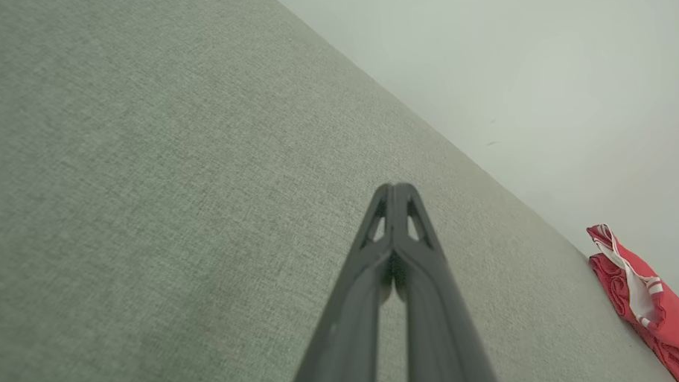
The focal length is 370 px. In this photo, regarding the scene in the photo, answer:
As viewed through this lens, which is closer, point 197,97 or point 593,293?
point 197,97

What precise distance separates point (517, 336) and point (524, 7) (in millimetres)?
481

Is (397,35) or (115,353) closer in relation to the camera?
(115,353)

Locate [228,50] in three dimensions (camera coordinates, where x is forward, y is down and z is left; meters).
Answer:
(0.251, -0.096, 0.075)

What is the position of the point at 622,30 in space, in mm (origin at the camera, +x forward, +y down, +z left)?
(492, -250, -440)

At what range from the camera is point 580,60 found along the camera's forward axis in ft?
1.73

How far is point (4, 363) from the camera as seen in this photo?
0.11 meters

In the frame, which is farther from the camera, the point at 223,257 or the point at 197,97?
the point at 197,97

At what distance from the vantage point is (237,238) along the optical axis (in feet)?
0.56

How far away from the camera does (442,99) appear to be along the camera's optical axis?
0.60 m

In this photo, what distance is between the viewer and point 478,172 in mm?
424

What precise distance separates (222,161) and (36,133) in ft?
0.23

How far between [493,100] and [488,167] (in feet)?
0.45

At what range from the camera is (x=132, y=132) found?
0.563ft

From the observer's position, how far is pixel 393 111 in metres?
0.37

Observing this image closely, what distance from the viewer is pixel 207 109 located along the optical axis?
20.4 centimetres

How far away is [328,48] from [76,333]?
32.8cm

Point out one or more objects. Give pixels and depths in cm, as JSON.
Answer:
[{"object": "garment", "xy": [648, 310], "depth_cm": 39.4}]
